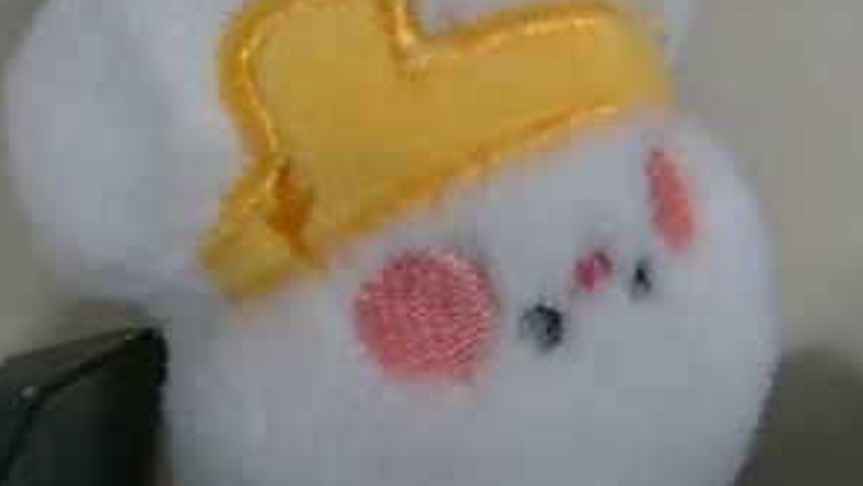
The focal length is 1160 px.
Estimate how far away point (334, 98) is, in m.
0.086
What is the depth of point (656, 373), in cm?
8.6
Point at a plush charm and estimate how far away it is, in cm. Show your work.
Location: (411, 194)
Opposite edges: (167, 340), (669, 82)
Span in pixels = sqrt((669 - 167)**2 + (340 - 82)**2) = 564 px
True span ~ 4.5 cm
Distance = focal length * true span / span in pixels = 1160 * 4.5 / 564 = 9.3 cm
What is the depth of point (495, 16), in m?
0.090
